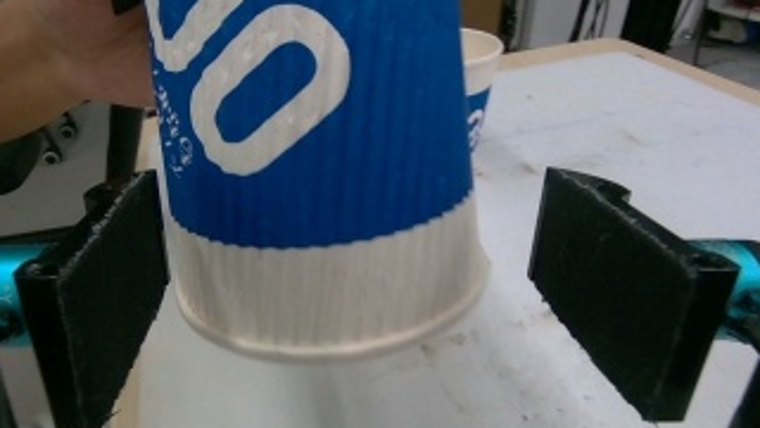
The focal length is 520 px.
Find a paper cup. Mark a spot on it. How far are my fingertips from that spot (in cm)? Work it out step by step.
Where the fingertips would meet: at (349, 259), depth ≈ 11.2 cm
Paper cup: at (328, 257), depth ≈ 10.2 cm
Forward = object depth - fingertip depth = 10.2 - 11.2 = -1.0 cm
Right of the fingertips ≈ -0.5 cm
Down from the fingertips ≈ -0.1 cm
Total distance = √(forward² + right² + down²) = √((-1.0)² + (-0.5)² + (-0.1)²) = 1.1 cm
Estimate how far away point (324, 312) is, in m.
0.105
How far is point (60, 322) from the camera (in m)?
0.070
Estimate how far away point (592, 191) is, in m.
0.090
